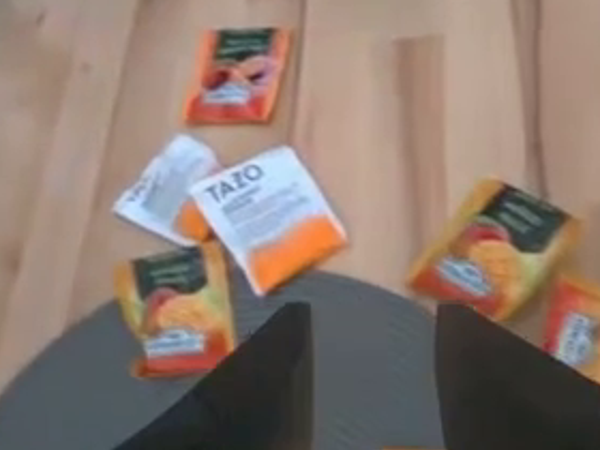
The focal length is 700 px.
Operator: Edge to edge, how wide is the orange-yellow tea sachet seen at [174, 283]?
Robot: I'd put it at 5.8 cm.
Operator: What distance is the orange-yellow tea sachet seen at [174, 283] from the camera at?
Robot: Approximately 40.1 cm.
